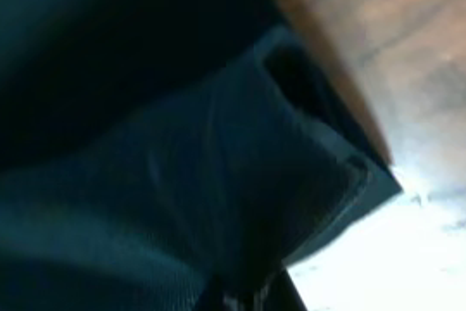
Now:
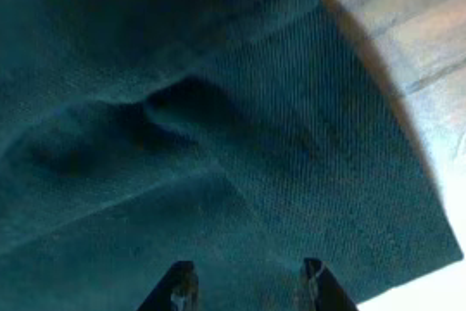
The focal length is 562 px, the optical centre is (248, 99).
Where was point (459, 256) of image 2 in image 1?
[401, 192]
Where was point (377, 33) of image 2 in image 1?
[328, 23]
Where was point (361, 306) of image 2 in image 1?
[332, 243]
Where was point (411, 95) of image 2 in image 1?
[356, 68]
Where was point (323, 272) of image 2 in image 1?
on the gripper
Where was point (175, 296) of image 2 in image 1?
on the gripper
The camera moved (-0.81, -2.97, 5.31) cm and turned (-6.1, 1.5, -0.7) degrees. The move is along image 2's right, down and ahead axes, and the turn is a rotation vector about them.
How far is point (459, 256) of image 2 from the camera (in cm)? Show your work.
In image 1: (401, 192)
Lens distortion: small
With the camera's turn undone = (401, 192) rotated by (6.1, -1.5, 0.7) degrees = (383, 133)
Parallax in y = 133 - 256 = -123 px
Pixels from centre = 133 - 99 = 34 px
Depth = (focal length × move down - pixels from centre × move ahead) / parallax = (562 × (-2.97) - 34 × 5.31) / (-123) = (-1669.14 - 180.54) / (-123) = -1849.68 / (-123) = 15.0 cm
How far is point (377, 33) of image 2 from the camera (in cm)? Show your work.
In image 1: (328, 23)
Lens distortion: small
With the camera's turn undone = (328, 23) rotated by (6.1, -1.5, 0.7) degrees = (316, -38)
Parallax in y = -38 - 33 = -71 px
Pixels from centre = -38 - 99 = -137 px
Depth = (focal length × move down - pixels from centre × move ahead) / parallax = (562 × (-2.97) - (-137) × 5.31) / (-71) = (-1669.14 - (-727.47)) / (-71) = -941.67 / (-71) = 13.3 cm
